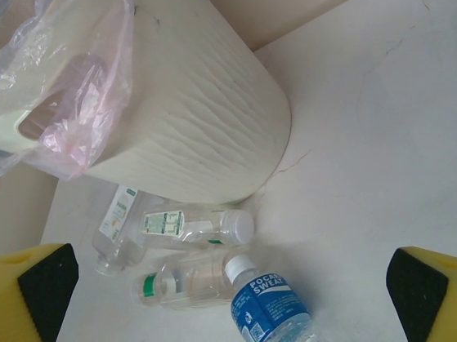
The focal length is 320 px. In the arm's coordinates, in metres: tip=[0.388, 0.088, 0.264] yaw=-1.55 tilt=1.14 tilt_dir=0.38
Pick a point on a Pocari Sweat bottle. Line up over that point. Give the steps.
Pocari Sweat bottle: at (266, 309)
Spot straight below the gripper: (416, 313)
Offset right in the image ≈ -0.109 m
Offset up in the image ≈ 0.004 m
Image right, in the arm's axes = (cos(yaw), sin(yaw)) = (cos(-1.55), sin(-1.55)) = (0.021, -1.000)
Image up, in the arm's axes = (-sin(yaw), cos(yaw)) = (1.000, 0.021)
Move = offset right · image right + offset up · image up = -0.109 · (0.021, -1.000) + 0.004 · (1.000, 0.021) = (0.002, 0.109) m
Target = tip + move = (0.388, 0.088) + (0.002, 0.109) = (0.390, 0.197) m
Length of the move = √(0.002² + 0.109²) = 0.109 m
Already lined up (within 0.02 m)? 0.109 ≥ 0.02, so no
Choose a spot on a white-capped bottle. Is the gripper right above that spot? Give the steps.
White-capped bottle: at (199, 226)
Spot straight below the gripper: (416, 313)
Offset right in the image ≈ -0.205 m
Offset up in the image ≈ 0.100 m
Image right, in the arm's axes = (cos(yaw), sin(yaw)) = (cos(-1.55), sin(-1.55)) = (0.021, -1.000)
Image up, in the arm's axes = (-sin(yaw), cos(yaw)) = (1.000, 0.021)
Move = offset right · image right + offset up · image up = -0.205 · (0.021, -1.000) + 0.100 · (1.000, 0.021) = (0.096, 0.207) m
Target = tip + move = (0.388, 0.088) + (0.096, 0.207) = (0.484, 0.295) m
Length of the move = √(0.096² + 0.207²) = 0.228 m
Lined up (within 0.02 m)? 0.228 ≥ 0.02, so no
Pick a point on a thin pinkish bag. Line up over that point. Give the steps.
Thin pinkish bag: at (64, 97)
Spot straight below the gripper: (416, 313)
Offset right in the image ≈ -0.134 m
Offset up in the image ≈ 0.121 m
Image right, in the arm's axes = (cos(yaw), sin(yaw)) = (cos(-1.55), sin(-1.55)) = (0.021, -1.000)
Image up, in the arm's axes = (-sin(yaw), cos(yaw)) = (1.000, 0.021)
Move = offset right · image right + offset up · image up = -0.134 · (0.021, -1.000) + 0.121 · (1.000, 0.021) = (0.118, 0.137) m
Target = tip + move = (0.388, 0.088) + (0.118, 0.137) = (0.506, 0.225) m
Length of the move = √(0.118² + 0.137²) = 0.181 m
Already lined up (within 0.02 m)? 0.181 ≥ 0.02, so no
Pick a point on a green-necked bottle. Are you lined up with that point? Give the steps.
Green-necked bottle: at (172, 285)
Spot straight below the gripper: (416, 313)
Offset right in the image ≈ -0.247 m
Offset up in the image ≈ 0.036 m
Image right, in the arm's axes = (cos(yaw), sin(yaw)) = (cos(-1.55), sin(-1.55)) = (0.021, -1.000)
Image up, in the arm's axes = (-sin(yaw), cos(yaw)) = (1.000, 0.021)
Move = offset right · image right + offset up · image up = -0.247 · (0.021, -1.000) + 0.036 · (1.000, 0.021) = (0.031, 0.248) m
Target = tip + move = (0.388, 0.088) + (0.031, 0.248) = (0.419, 0.336) m
Length of the move = √(0.031² + 0.248²) = 0.250 m
Lined up (within 0.02 m)? 0.250 ≥ 0.02, so no
